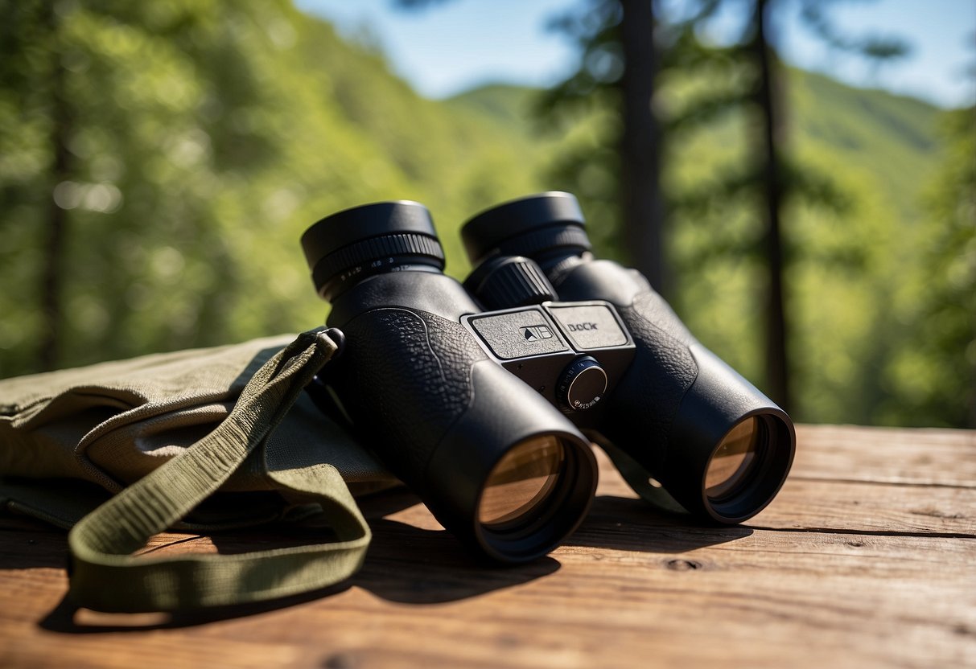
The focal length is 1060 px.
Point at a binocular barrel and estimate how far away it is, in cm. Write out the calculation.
Location: (442, 388)
Edges: (331, 215), (548, 549)
Size in pixels = sqrt((548 - 331)**2 + (549 - 215)**2) = 398 px
Actual size ~ 12.7 cm
Distance = focal length * actual size / size in pixels = 1060 * 12.7 / 398 = 33.8 cm
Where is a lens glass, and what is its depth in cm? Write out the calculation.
Location: (521, 482)
Edges: (484, 525), (558, 439)
Size in pixels = sqrt((558 - 484)**2 + (525 - 439)**2) = 113 px
Actual size ~ 3.5 cm
Distance = focal length * actual size / size in pixels = 1060 * 3.5 / 113 = 32.8 cm
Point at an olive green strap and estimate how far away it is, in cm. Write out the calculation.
Location: (197, 482)
Edges: (83, 605), (335, 348)
Size in pixels = sqrt((335 - 83)**2 + (605 - 348)**2) = 360 px
Actual size ~ 10.3 cm
Distance = focal length * actual size / size in pixels = 1060 * 10.3 / 360 = 30.3 cm
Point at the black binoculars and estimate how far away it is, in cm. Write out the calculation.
Location: (532, 375)
Edges: (310, 266), (778, 489)
Size in pixels = sqrt((778 - 310)**2 + (489 - 266)**2) = 518 px
Actual size ~ 18.0 cm
Distance = focal length * actual size / size in pixels = 1060 * 18.0 / 518 = 36.8 cm
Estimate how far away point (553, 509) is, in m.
0.342
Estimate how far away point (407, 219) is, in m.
0.386
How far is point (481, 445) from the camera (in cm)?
31.2
